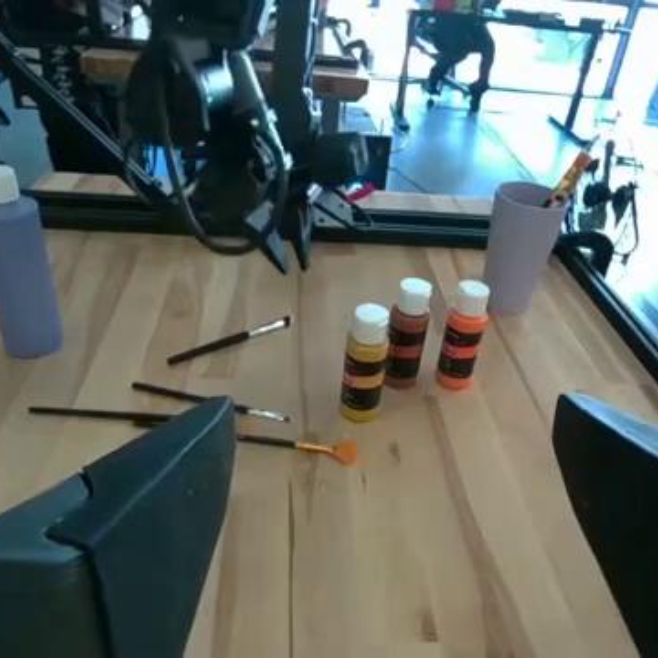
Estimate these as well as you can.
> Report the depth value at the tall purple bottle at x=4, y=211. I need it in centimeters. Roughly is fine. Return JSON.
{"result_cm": 46}
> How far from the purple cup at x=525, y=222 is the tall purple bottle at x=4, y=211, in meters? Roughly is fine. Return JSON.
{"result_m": 0.47}
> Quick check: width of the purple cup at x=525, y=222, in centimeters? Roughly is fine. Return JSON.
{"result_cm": 7}
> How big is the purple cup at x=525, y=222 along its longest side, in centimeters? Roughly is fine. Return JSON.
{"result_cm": 14}
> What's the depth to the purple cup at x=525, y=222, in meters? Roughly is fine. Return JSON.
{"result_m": 0.61}
